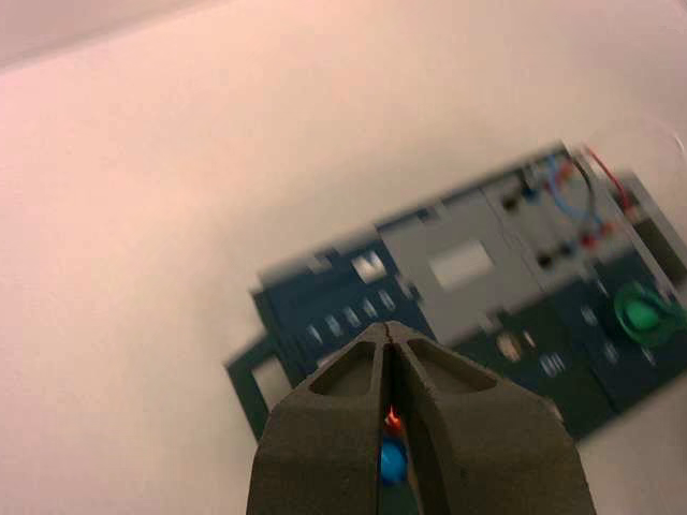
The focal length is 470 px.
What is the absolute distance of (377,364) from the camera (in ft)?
0.34

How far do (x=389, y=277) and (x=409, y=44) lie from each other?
33.0cm

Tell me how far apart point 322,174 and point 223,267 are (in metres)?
0.14

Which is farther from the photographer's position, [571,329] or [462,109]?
[462,109]

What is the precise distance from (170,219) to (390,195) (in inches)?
8.62

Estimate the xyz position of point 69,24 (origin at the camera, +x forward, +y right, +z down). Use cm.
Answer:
(48.7, -28.4, -24.3)

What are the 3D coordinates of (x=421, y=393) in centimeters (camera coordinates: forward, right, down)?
(9.7, 1.6, 2.9)

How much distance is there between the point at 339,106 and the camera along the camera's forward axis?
1.679 ft

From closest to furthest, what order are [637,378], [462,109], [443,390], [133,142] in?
[443,390], [637,378], [133,142], [462,109]

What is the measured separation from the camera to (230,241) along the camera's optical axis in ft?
1.48

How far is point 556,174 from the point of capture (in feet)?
1.34

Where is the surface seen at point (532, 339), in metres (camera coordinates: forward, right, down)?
(0.358, 0.148, 0.064)

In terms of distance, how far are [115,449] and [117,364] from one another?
0.07 m

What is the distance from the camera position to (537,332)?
0.36m

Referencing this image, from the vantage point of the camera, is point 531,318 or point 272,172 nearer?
point 531,318

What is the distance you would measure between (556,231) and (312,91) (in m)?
0.30

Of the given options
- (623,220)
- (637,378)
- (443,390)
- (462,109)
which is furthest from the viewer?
(462,109)

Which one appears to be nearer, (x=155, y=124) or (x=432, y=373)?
(x=432, y=373)

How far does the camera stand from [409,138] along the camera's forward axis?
50.7 centimetres

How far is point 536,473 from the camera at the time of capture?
0.07 meters

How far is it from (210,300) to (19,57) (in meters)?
0.33

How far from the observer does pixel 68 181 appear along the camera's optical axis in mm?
455

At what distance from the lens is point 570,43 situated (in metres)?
0.57
